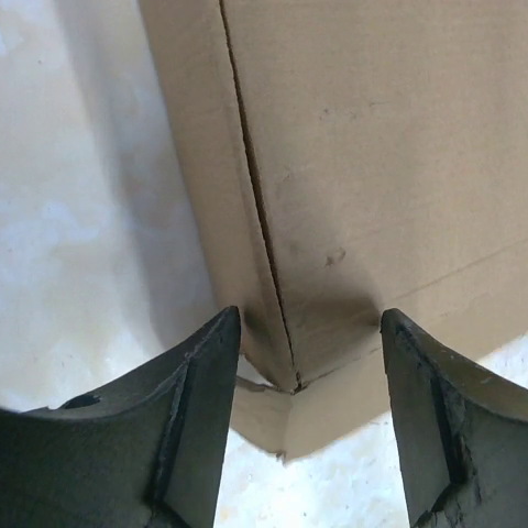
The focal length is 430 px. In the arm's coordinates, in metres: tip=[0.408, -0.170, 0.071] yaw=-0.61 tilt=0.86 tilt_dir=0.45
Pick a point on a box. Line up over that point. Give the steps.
Box: pixel (446, 162)
Spot straight below the gripper: (316, 320)
Error right in the image ≈ 0.055 m
Error up in the image ≈ 0.056 m
Image right, in the arm's axes = (cos(yaw), sin(yaw)) = (cos(-0.61), sin(-0.61)) = (0.820, -0.573)
Image up, in the arm's axes = (-sin(yaw), cos(yaw)) = (0.573, 0.820)
Move = error right × image right + error up × image up = 0.055 × (0.820, -0.573) + 0.056 × (0.573, 0.820) = (0.077, 0.014) m
New position = tip + move = (0.408, -0.170) + (0.077, 0.014) = (0.485, -0.156) m
Length of the move = √(0.077² + 0.014²) = 0.078 m
Already lined up (within 0.02 m)? 0.078 ≥ 0.02, so no
